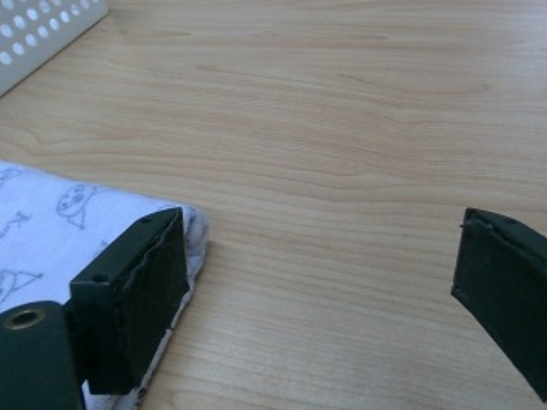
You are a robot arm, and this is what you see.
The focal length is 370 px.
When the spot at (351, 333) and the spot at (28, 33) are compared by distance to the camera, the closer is the spot at (351, 333).
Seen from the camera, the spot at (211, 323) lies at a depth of 15.6 centimetres.
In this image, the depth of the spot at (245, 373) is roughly 14.1 centimetres.
